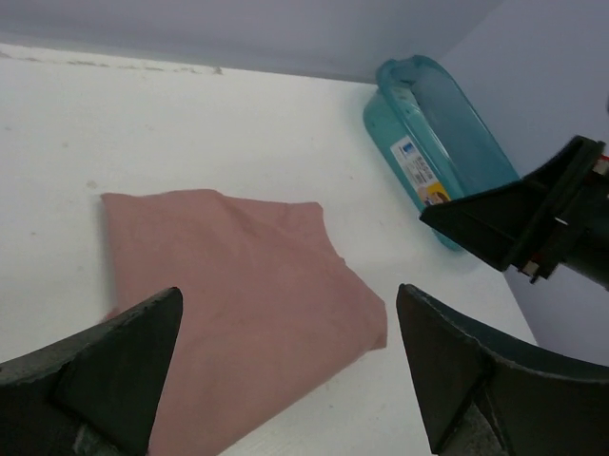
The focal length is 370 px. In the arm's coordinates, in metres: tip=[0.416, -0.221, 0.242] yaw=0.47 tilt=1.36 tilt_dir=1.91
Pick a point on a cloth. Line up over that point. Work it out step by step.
Cloth: pixel (280, 315)
Spot straight below the gripper: (160, 362)
Offset right in the image ≈ 0.108 m
Offset up in the image ≈ 0.053 m
Image right, in the arm's axes = (cos(yaw), sin(yaw)) = (cos(0.47), sin(0.47)) = (0.892, 0.453)
Image up, in the arm's axes = (-sin(yaw), cos(yaw)) = (-0.453, 0.892)
Move = offset right × image right + offset up × image up = 0.108 × (0.892, 0.453) + 0.053 × (-0.453, 0.892) = (0.072, 0.096) m
New position = tip + move = (0.416, -0.221) + (0.072, 0.096) = (0.488, -0.125) m
Length of the move = √(0.072² + 0.096²) = 0.120 m
Lined up already (within 0.02 m)? 0.120 ≥ 0.02, so no
